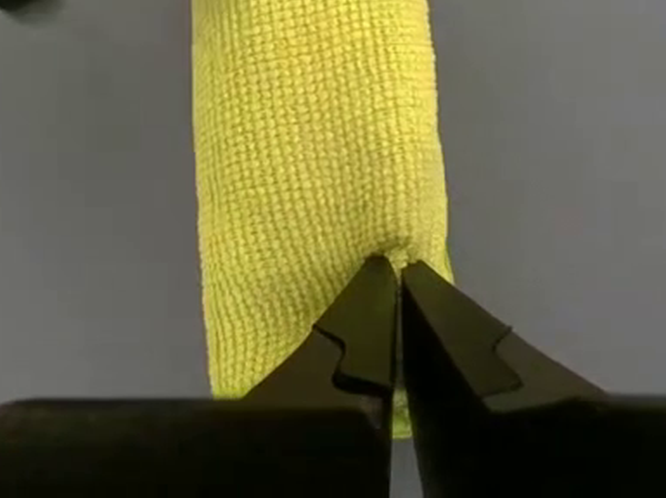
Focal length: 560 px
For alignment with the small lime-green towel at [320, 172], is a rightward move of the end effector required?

no

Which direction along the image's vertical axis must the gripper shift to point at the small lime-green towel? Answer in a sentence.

Nudge it up.

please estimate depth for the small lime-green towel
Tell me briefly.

Close to 0.102 metres.

